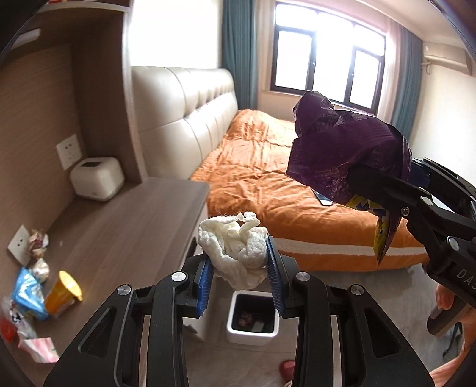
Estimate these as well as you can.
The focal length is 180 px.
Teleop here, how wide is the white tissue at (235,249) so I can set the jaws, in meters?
I'd put it at 0.034 m.
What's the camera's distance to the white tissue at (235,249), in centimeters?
It's roughly 10.2 cm from the lens.
